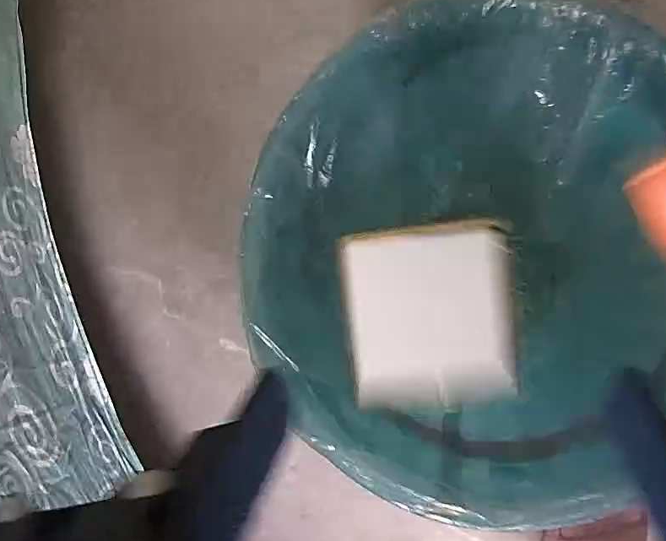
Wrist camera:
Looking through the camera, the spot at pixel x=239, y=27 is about 10.9 inches away.
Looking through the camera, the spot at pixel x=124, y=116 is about 11.6 inches away.
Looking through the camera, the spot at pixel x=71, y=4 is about 12.0 inches away.
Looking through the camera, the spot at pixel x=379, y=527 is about 11.1 inches away.
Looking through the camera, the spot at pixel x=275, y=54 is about 10.7 inches away.
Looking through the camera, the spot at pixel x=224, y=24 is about 11.0 inches away.
